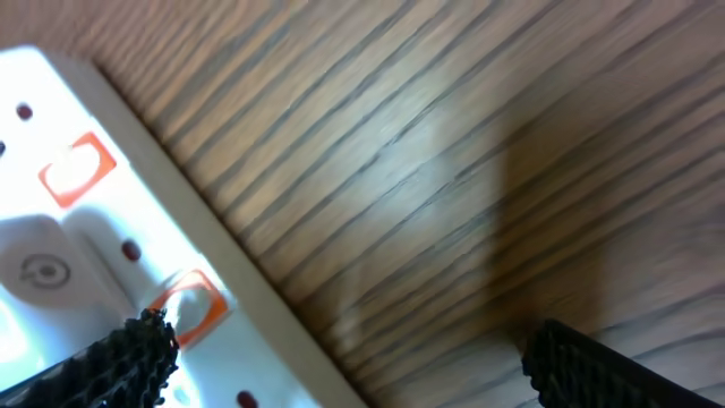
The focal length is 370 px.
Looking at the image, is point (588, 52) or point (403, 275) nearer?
point (588, 52)

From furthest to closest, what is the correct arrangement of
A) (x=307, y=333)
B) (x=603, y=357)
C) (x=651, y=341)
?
(x=307, y=333) > (x=651, y=341) > (x=603, y=357)

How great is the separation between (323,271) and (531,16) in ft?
0.298

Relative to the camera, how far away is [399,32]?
100 millimetres

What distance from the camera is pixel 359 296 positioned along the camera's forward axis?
0.114 metres

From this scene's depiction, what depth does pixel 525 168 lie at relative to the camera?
96 mm

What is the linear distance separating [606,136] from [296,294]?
0.099 meters

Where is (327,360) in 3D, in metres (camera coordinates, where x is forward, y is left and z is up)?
(0.117, 0.010, -0.050)

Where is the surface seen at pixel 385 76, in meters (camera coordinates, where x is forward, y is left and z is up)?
(0.103, -0.007, 0.035)

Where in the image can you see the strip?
(68,227)

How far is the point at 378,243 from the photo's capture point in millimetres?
110

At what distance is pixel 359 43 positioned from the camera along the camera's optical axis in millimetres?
104

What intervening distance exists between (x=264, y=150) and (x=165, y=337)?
0.194 feet

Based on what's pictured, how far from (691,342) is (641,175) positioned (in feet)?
0.144

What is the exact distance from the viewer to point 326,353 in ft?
0.394

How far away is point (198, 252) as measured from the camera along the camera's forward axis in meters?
0.106

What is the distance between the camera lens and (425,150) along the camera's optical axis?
0.337 ft

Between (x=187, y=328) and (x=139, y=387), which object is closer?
(x=139, y=387)
